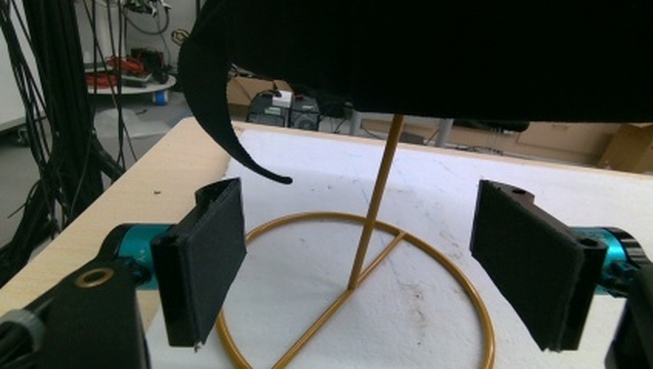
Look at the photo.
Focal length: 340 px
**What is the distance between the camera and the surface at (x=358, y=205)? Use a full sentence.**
The surface at (x=358, y=205) appears at a camera distance of 0.31 meters.

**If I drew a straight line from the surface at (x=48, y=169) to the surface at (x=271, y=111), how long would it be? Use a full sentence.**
The surface at (x=48, y=169) and the surface at (x=271, y=111) sit about 0.87 meters from each other.

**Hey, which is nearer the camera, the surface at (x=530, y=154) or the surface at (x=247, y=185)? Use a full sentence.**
Of the surface at (x=530, y=154) and the surface at (x=247, y=185), the one in front from the camera's view is the surface at (x=247, y=185).

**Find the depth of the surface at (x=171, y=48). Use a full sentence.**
In this image, the depth of the surface at (x=171, y=48) is roughly 2.96 meters.

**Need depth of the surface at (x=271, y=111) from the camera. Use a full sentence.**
Measured from the camera, the surface at (x=271, y=111) is 1.56 meters away.

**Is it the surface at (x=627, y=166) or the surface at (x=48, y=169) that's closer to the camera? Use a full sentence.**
Weighing the surface at (x=627, y=166) against the surface at (x=48, y=169) for camera distance, the nearer is the surface at (x=48, y=169).

